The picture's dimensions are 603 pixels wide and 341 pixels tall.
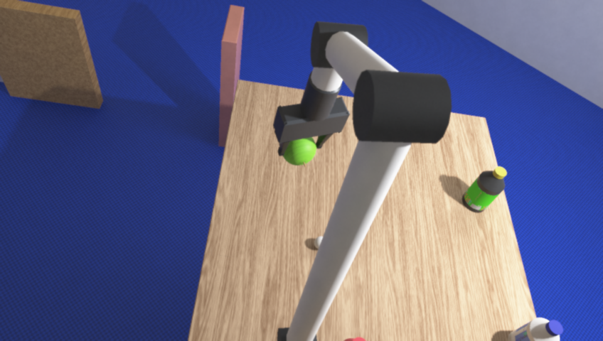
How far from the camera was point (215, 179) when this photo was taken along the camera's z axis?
2262 millimetres

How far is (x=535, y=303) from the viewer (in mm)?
2146

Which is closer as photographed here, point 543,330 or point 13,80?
point 543,330

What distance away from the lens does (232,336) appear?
96.5 cm

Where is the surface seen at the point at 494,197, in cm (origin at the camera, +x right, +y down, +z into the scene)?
(50.3, 6.9, 119.8)

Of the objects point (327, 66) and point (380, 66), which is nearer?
point (380, 66)

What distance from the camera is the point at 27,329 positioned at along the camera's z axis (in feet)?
5.691

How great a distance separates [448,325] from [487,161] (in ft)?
1.798

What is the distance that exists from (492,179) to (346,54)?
2.633ft

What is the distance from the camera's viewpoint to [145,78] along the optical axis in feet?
8.458

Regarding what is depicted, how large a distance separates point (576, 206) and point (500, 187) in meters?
1.703

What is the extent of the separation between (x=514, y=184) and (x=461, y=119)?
130.5 centimetres

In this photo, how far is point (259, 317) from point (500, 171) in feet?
2.270

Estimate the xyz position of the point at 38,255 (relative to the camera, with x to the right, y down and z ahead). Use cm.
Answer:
(-109.0, 35.2, 190.3)

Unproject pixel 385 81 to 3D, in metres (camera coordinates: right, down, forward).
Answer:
(0.067, -0.072, 0.370)

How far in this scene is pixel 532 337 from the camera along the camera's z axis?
0.974 m

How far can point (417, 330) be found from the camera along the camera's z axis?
103.8 cm

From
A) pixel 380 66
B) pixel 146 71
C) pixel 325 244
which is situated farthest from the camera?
pixel 146 71

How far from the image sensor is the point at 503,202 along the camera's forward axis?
1297 millimetres

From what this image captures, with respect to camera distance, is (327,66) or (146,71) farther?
(146,71)

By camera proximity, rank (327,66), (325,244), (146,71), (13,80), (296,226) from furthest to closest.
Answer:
(146,71)
(13,80)
(296,226)
(327,66)
(325,244)

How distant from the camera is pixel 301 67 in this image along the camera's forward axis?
9.319 feet

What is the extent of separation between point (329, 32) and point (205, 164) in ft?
5.848
